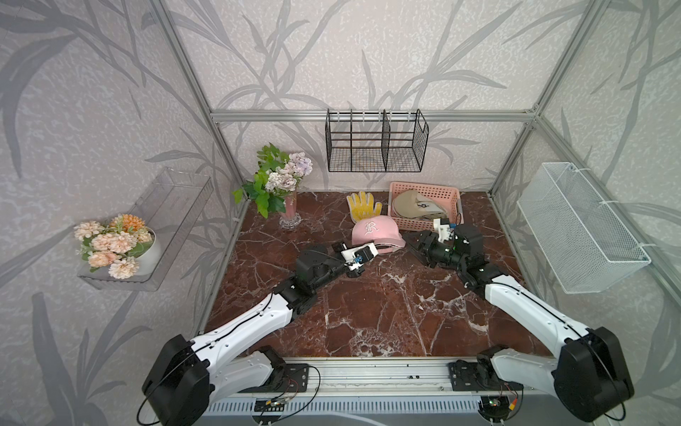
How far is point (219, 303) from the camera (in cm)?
89.6
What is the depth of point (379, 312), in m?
0.878
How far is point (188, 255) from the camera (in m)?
0.881
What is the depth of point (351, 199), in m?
1.187
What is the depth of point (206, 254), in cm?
97.8
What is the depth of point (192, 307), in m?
0.896
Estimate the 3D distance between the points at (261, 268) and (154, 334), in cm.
34.9
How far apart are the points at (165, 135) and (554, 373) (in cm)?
109.9
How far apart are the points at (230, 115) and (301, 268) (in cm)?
71.2
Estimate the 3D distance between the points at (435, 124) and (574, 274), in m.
0.692
